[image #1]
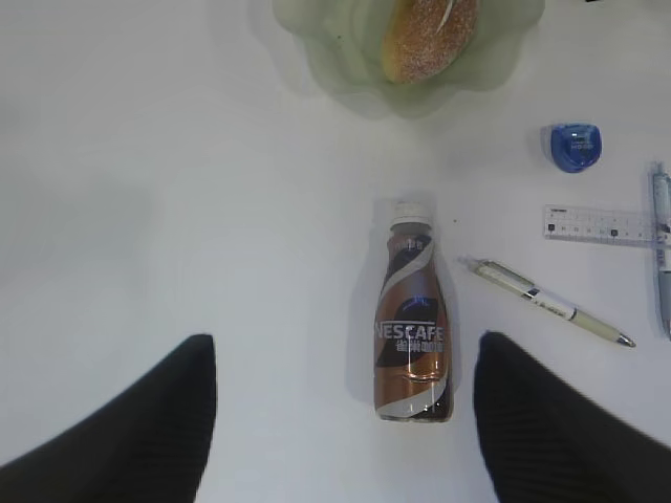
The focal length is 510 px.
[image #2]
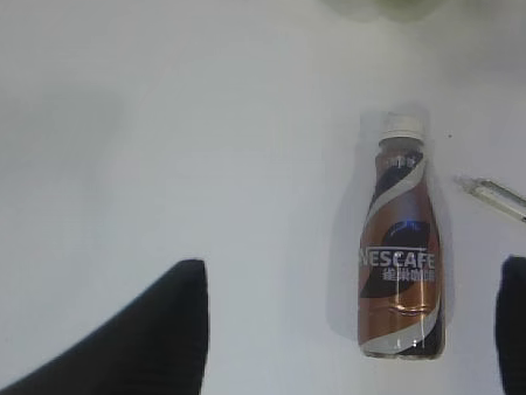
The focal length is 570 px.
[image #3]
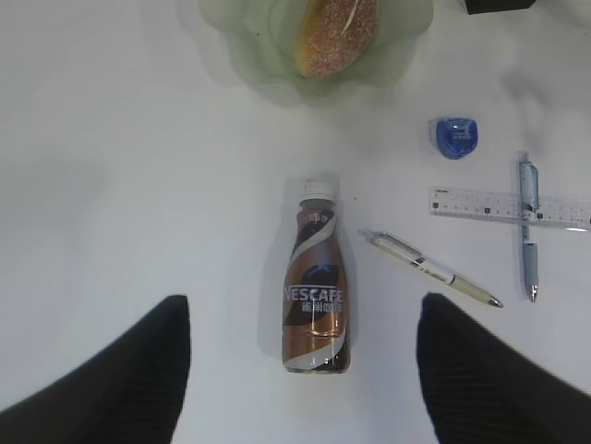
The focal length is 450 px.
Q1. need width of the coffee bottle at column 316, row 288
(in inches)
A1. 2.1 inches

